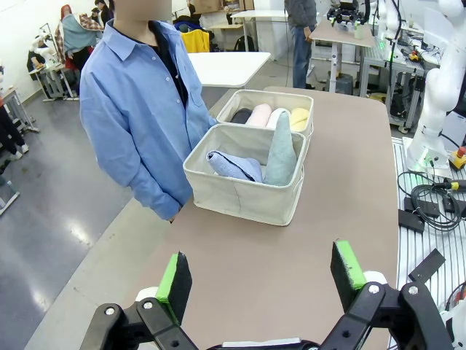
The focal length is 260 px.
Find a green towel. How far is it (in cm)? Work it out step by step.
Position in the image: (282, 160)
Edge pixels: (271, 147), (294, 152)
Span in pixels = √((294 − 271)² + (152 − 147)²) = 24 px
True span ≈ 6.3 cm
Depth = focal length × true span / span in pixels = 260 × 6.3 / 24 = 68.2 cm
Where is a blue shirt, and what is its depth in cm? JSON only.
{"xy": [132, 82], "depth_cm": 56.8}
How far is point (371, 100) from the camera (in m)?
1.07
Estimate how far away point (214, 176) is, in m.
0.62
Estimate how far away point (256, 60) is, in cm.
160.0
